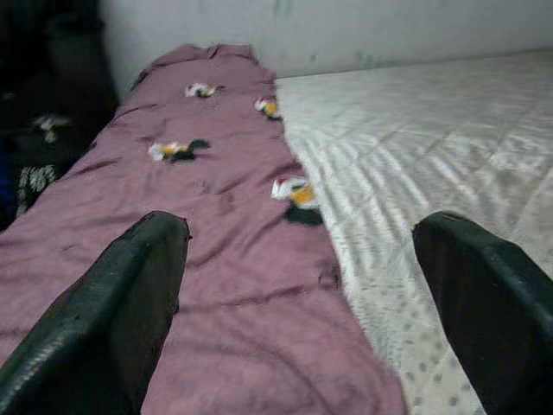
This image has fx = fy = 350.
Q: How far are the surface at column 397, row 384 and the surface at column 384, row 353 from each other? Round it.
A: 6 centimeters
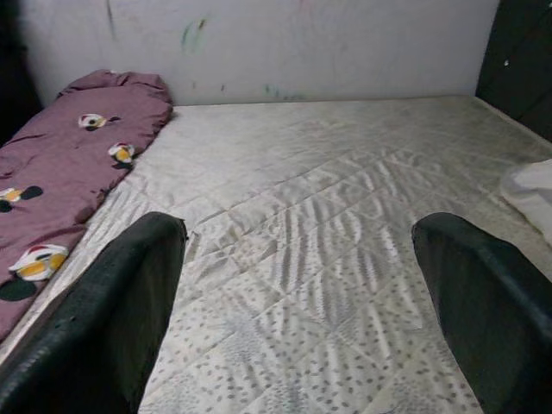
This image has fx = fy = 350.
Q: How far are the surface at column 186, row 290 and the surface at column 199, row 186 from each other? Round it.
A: 36 centimeters
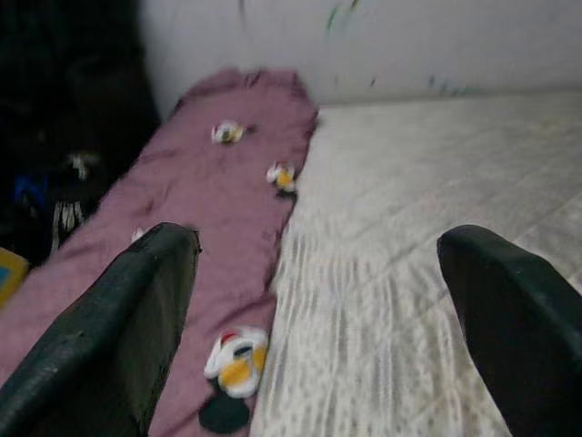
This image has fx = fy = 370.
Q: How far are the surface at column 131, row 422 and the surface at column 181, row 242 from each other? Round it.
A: 4 centimeters
